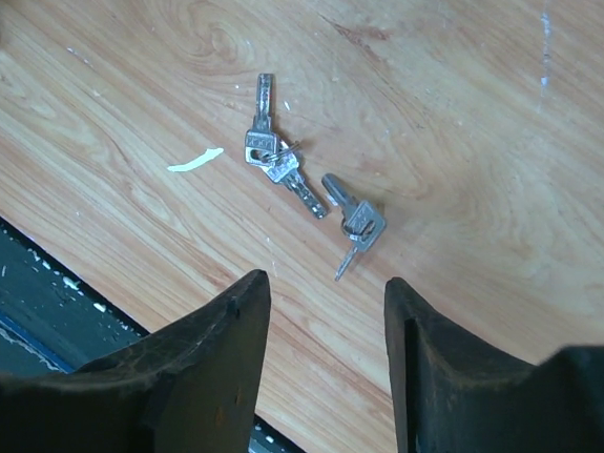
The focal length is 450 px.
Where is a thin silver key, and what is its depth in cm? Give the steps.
Location: (263, 140)
Edges: (263, 74), (263, 165)
Size in pixels = 165 − 74 = 91 px
Physical size ≈ 4.0 cm
Depth = focal length × physical size / size in pixels = 450 × 4.0 / 91 = 19.8 cm
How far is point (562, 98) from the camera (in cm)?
16.9
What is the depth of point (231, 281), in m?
0.236
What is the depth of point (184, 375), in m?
0.072
